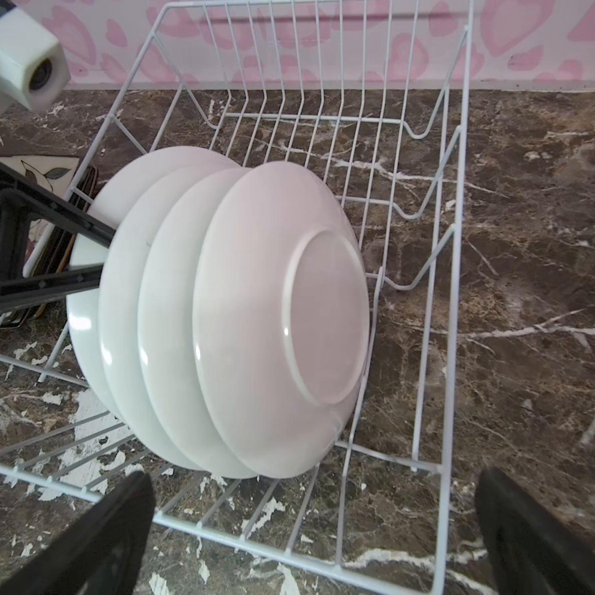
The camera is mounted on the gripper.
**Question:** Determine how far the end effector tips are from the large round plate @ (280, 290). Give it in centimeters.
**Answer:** 10.2 cm.

